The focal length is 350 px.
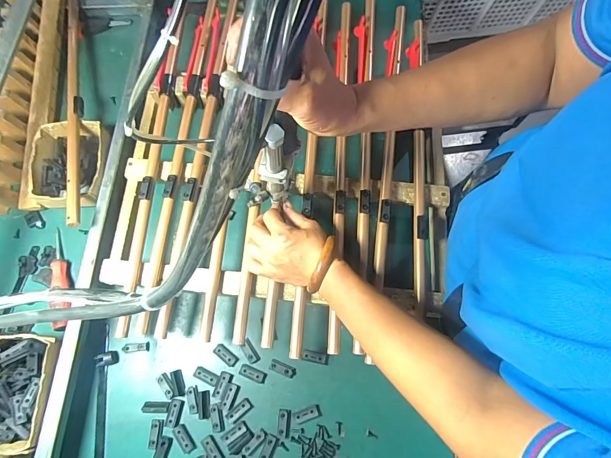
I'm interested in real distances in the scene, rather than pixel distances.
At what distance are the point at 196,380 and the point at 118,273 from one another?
0.622 feet

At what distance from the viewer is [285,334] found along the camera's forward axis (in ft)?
1.719

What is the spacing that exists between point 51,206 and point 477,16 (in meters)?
1.144

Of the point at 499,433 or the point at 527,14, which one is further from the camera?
the point at 527,14

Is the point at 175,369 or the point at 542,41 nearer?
the point at 542,41

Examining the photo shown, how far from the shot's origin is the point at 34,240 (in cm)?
56.2

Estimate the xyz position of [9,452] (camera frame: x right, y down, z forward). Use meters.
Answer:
(-0.362, 0.274, 0.429)

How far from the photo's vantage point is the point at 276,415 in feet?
1.606

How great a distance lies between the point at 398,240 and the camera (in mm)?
572

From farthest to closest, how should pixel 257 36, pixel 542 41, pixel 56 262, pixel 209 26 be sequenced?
pixel 209 26, pixel 56 262, pixel 542 41, pixel 257 36

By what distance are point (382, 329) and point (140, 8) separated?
2.379 feet

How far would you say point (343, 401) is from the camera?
49.5 centimetres

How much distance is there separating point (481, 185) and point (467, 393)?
9.16 inches

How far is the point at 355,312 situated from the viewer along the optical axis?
0.394m

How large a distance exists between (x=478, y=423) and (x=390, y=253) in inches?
12.20

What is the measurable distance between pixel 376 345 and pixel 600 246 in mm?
219

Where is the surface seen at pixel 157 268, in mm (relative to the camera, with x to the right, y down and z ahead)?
(-209, 56, 495)

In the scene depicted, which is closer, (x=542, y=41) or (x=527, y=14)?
(x=542, y=41)

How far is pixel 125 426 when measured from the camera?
485 millimetres

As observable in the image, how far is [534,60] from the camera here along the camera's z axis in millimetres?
318

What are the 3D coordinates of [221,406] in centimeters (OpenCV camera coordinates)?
(-11.7, 24.8, 49.0)

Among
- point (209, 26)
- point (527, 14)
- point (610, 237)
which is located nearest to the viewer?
point (610, 237)

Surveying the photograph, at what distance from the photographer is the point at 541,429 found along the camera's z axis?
0.744 feet
